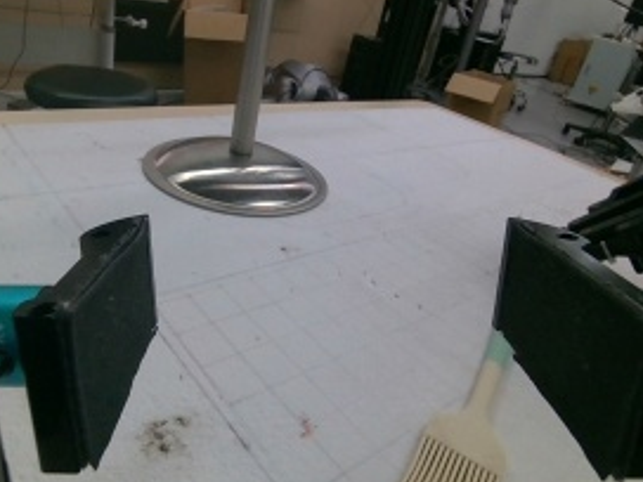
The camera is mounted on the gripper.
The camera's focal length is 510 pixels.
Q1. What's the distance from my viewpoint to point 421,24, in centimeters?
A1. 153.2

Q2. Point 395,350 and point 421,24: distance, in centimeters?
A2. 146.7

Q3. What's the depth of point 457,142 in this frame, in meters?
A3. 0.641

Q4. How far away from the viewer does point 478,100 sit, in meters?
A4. 2.980

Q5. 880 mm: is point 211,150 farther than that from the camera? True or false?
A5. false

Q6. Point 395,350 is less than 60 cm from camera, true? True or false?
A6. true

